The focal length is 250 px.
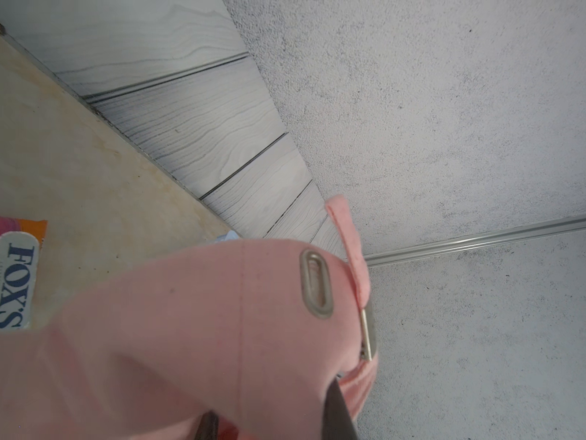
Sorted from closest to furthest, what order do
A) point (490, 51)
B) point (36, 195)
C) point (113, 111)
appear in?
point (36, 195) < point (490, 51) < point (113, 111)

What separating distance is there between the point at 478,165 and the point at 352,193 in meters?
0.250

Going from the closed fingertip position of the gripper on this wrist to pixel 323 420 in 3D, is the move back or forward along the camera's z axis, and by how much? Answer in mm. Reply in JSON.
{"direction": "back", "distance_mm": 31}

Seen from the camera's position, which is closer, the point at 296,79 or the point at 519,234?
the point at 296,79

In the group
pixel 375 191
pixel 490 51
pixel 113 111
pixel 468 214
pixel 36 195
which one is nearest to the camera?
pixel 36 195

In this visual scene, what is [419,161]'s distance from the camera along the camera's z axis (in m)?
0.474

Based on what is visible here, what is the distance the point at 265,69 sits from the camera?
352 mm

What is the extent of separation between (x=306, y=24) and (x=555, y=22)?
0.996ft

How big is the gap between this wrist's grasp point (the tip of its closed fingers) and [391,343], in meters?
0.679

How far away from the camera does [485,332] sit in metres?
0.579

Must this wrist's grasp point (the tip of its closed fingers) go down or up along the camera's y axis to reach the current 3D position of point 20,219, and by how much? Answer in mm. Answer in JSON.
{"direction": "up", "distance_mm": 56}

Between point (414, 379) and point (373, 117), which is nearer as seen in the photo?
point (373, 117)

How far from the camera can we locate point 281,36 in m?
0.319

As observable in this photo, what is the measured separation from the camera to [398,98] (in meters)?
0.379

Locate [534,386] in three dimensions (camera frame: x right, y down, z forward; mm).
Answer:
(536, 345, 497)

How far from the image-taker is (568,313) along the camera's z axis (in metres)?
0.530

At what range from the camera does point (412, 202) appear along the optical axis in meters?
0.564

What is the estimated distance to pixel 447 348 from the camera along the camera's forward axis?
597mm

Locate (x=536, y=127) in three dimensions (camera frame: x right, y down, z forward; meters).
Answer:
(0.419, -0.150, 0.408)

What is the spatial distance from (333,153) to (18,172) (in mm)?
422

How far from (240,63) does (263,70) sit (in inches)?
1.21

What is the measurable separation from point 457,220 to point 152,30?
69.5 cm

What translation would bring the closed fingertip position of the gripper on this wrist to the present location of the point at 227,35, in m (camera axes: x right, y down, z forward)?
(-0.084, -0.268, 0.227)

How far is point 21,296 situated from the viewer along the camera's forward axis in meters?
0.252

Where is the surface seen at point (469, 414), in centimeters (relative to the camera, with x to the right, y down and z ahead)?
(40.6, 41.7, 52.1)

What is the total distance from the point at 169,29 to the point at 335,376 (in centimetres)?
38.4

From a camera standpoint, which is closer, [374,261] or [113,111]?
[113,111]
